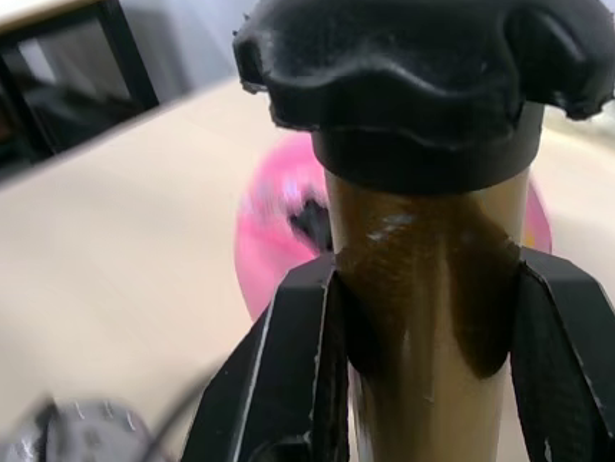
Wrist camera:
**Question:** Tell me the distance from the viewpoint to the gold tube at x=427, y=310.
Options: 3.6 cm | 7.7 cm | 35.7 cm | 16.6 cm
**Answer:** 7.7 cm

**Question:** Tell me the distance from the viewpoint to the black knob at x=427, y=35.
Options: 12.2 cm | 51.9 cm | 25.2 cm | 5.9 cm
**Answer:** 5.9 cm

**Question:** Tell me the distance from the viewpoint to the surface at x=578, y=337.
Options: 11.2 cm | 6.3 cm
**Answer:** 6.3 cm

**Question:** Tell me the distance from the viewpoint to the surface at x=263, y=234.
Options: 28.5 cm | 54.2 cm
**Answer:** 28.5 cm

